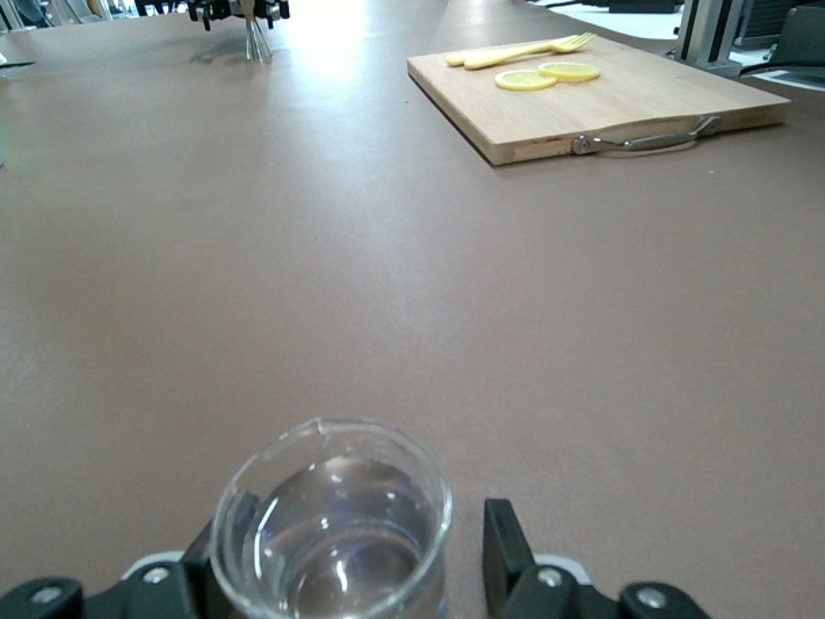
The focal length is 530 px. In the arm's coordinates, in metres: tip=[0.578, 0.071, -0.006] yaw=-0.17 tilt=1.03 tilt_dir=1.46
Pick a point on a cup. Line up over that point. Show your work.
Cup: pixel (330, 526)
Going straight down, the gripper lands at: (373, 518)
Error right in the image ~ -0.010 m
Error up in the image ~ -0.011 m
Image right, in the arm's axes = (cos(yaw), sin(yaw)) = (cos(-0.17), sin(-0.17)) = (0.986, -0.169)
Image up, in the arm's axes = (-sin(yaw), cos(yaw)) = (0.169, 0.986)
Move = error right * image right + error up * image up = -0.010 * (0.986, -0.169) + (-0.011) * (0.169, 0.986) = (-0.012, -0.009) m
New position = tip + move = (0.578, 0.071) + (-0.012, -0.009) = (0.566, 0.062) m
Length of the move = sqrt((-0.012)**2 + (-0.009)**2) = 0.015 m
Lined up before moving (within 0.02 m)? 0.015 < 0.02, so yes
